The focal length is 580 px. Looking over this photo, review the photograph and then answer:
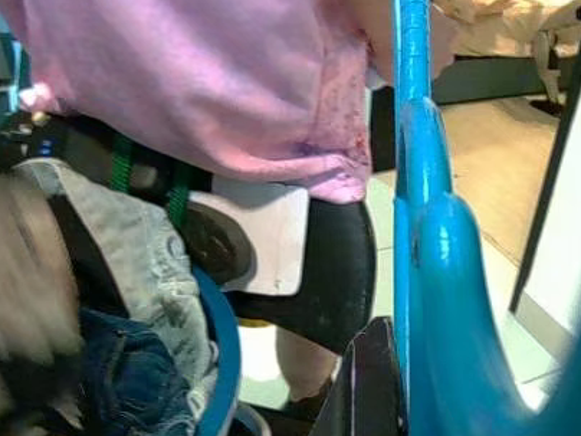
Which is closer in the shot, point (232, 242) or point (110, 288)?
point (110, 288)

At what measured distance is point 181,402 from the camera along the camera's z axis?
0.321 metres

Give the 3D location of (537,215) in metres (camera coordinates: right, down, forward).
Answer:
(0.500, -0.007, 1.140)

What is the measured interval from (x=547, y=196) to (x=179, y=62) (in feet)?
3.056

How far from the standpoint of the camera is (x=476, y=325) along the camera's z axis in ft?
0.183

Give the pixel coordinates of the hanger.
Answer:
(419, 202)

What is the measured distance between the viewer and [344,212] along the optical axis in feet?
1.655

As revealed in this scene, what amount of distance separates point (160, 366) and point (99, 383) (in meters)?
0.041

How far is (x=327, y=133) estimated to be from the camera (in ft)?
1.464

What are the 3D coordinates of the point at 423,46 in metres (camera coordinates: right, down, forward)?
(0.024, -0.031, 0.104)

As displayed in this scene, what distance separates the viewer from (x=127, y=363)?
31.3cm

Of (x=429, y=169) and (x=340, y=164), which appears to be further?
(x=340, y=164)

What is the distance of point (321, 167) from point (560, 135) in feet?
2.521

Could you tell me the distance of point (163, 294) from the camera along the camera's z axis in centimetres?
38.4

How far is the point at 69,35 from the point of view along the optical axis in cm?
39.5

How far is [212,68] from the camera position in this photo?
0.373 m

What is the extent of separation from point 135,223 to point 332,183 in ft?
0.539
